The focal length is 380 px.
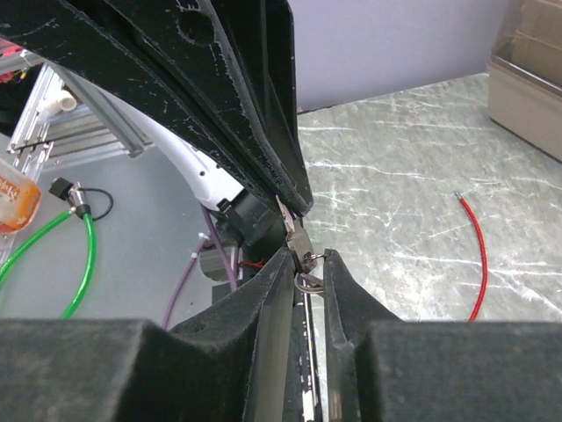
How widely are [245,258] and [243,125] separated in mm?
437

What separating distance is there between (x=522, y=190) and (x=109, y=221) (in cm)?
64.3

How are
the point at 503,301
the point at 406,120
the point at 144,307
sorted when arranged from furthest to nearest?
the point at 406,120 → the point at 144,307 → the point at 503,301

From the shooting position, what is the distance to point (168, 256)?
594 millimetres

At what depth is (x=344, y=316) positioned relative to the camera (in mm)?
81

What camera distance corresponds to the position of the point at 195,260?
1.887 feet

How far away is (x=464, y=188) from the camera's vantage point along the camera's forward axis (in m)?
0.515

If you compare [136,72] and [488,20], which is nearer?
[136,72]

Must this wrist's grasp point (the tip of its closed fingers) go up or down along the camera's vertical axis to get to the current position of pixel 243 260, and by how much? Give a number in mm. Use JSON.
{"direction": "down", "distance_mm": 51}

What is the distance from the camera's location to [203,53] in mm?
98

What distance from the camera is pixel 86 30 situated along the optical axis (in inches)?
3.62

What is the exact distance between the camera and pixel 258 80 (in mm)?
126

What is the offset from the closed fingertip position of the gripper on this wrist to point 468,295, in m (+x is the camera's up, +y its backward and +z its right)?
(-0.085, -0.289, 0.215)

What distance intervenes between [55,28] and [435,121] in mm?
596

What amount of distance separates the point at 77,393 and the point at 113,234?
0.669 metres

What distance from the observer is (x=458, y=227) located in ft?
1.598

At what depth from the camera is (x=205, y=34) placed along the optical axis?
9.4 centimetres

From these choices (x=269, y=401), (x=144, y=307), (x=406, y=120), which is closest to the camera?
(x=269, y=401)

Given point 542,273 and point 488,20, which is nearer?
point 542,273

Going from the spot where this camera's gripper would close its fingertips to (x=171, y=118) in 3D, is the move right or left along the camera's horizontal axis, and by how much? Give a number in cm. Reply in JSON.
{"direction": "left", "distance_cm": 4.3}

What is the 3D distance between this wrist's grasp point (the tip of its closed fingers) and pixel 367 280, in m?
0.359

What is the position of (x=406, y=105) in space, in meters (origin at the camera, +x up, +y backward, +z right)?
(0.179, -0.630, 0.214)

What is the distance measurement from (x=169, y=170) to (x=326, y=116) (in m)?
0.292

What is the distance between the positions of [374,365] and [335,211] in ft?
1.743

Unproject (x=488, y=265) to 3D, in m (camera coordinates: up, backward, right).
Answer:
(-0.068, -0.450, 0.259)

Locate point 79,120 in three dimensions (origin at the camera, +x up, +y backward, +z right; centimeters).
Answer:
(19.6, -86.6, -43.1)

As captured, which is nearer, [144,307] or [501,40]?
[501,40]
